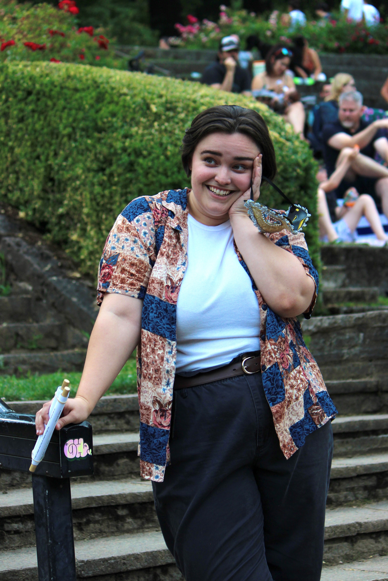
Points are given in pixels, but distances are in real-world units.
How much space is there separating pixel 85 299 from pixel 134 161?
45.9 inches

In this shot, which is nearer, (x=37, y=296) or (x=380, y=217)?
(x=37, y=296)

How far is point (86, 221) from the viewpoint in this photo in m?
5.40

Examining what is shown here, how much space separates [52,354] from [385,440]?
242 centimetres

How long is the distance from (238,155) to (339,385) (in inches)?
95.3

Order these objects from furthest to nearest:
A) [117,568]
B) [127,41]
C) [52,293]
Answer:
[127,41] → [52,293] → [117,568]

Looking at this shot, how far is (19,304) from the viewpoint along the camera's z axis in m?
5.49

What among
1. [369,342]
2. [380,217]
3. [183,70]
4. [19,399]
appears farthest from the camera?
[183,70]

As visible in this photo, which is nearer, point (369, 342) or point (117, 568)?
point (117, 568)

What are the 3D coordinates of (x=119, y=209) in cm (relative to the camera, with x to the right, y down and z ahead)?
(-56, -61, 496)

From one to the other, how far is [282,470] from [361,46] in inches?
635

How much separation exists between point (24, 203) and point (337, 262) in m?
2.96

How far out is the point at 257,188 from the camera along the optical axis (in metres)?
2.08

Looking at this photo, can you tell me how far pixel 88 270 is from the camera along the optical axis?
18.0 ft

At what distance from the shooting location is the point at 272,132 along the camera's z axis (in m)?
5.03

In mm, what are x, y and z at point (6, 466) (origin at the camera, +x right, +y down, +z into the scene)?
(-514, 483, 1815)

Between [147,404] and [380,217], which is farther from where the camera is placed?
[380,217]

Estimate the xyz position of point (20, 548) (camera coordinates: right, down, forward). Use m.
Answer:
(-0.76, 1.14, 2.92)

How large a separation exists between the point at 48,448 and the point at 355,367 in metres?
2.95

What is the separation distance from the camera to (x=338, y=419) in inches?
158

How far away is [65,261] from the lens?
570cm

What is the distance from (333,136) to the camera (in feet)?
24.7

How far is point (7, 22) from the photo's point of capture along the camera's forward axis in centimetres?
771
